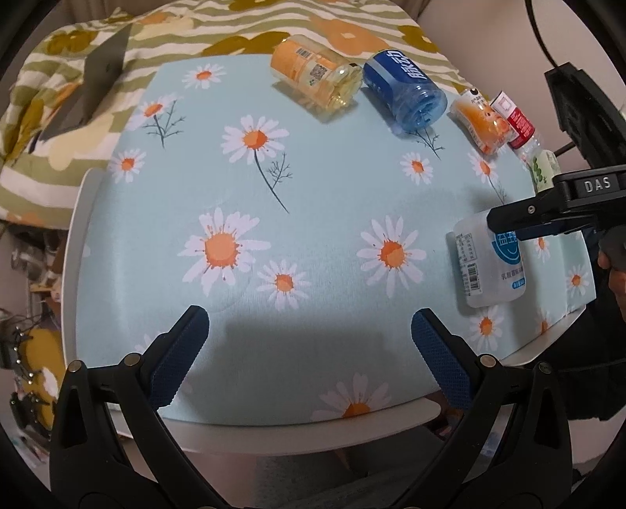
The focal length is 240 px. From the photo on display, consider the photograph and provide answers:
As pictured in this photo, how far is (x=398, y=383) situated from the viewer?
0.156 metres

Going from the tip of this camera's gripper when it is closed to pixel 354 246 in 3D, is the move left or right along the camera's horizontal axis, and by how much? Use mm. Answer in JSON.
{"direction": "right", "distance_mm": 34}

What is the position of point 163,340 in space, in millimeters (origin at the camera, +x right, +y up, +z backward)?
(-58, -39, -76)

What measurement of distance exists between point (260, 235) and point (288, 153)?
0.079 meters

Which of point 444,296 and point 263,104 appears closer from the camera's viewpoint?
point 444,296

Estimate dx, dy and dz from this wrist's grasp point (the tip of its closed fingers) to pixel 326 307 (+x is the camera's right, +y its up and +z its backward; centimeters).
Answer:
(1.1, -1.4, -3.7)

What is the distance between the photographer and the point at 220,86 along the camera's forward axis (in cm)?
21.5

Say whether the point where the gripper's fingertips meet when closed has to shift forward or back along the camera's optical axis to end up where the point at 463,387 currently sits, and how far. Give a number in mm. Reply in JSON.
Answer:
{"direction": "back", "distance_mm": 72}

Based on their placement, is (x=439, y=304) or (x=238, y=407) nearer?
(x=238, y=407)

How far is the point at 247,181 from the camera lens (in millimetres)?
186

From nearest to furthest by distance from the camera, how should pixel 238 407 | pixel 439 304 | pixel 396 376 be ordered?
pixel 238 407, pixel 396 376, pixel 439 304

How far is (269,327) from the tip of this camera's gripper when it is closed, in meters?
0.046

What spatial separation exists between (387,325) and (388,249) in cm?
6.1

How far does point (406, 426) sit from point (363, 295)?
0.348 feet

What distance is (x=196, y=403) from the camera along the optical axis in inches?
5.02

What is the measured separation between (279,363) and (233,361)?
32mm

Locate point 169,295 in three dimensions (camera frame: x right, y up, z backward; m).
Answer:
(-0.102, -0.040, -0.149)

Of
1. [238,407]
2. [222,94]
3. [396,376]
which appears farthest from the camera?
[222,94]

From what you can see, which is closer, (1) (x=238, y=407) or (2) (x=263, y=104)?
(1) (x=238, y=407)

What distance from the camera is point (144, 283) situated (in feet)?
0.482

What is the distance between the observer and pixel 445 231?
207mm

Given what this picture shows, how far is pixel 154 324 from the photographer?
14.0cm

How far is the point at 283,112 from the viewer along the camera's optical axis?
0.215 metres

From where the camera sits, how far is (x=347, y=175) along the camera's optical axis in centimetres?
20.4

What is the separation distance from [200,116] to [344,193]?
16.1 cm

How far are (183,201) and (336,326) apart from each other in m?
0.151

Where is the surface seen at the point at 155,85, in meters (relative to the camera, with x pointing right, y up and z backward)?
(-0.192, 0.190, -0.204)
